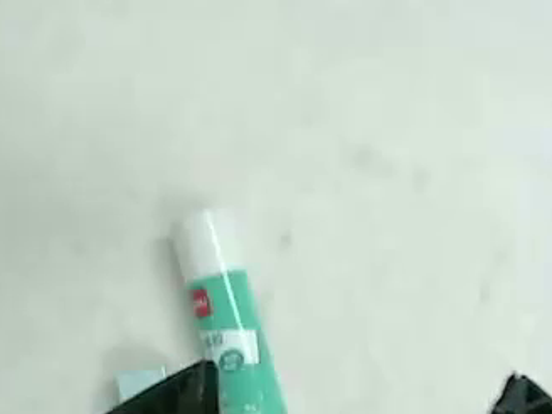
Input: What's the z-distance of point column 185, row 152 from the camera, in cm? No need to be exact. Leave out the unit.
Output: 29
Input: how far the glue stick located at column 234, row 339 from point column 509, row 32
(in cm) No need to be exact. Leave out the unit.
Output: 17
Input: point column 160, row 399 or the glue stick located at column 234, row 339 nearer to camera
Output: point column 160, row 399
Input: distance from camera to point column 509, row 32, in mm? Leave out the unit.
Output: 320
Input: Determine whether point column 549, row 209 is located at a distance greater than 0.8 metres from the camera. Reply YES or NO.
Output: NO
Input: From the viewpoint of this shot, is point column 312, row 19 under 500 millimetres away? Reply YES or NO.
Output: YES
